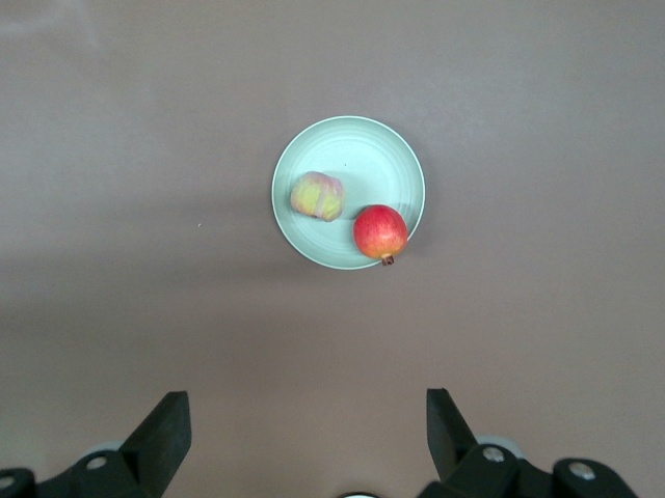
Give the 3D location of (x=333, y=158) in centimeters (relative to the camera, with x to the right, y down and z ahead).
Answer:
(-0.3, -13.9, 60.6)

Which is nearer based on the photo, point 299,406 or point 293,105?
point 293,105

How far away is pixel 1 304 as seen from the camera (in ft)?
2.31

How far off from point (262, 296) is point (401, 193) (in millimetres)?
281

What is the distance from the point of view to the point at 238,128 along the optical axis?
0.61m

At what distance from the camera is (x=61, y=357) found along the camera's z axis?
0.72 m

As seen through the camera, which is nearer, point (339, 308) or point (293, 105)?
point (293, 105)

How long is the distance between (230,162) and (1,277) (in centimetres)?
46.4

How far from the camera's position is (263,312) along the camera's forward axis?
2.214 feet

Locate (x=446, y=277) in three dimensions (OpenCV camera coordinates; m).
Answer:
(0.176, 0.043, 0.638)

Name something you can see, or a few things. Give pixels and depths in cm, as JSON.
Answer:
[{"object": "green plate", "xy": [364, 156], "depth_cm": 60.2}]

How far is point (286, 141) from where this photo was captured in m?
0.61

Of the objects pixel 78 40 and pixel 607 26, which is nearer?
pixel 607 26

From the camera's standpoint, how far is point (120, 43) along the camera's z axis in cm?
59.1

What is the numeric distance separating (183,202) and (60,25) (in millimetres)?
310

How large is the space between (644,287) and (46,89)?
97.6cm

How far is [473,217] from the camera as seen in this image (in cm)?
61.3

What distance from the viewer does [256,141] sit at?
0.61 meters
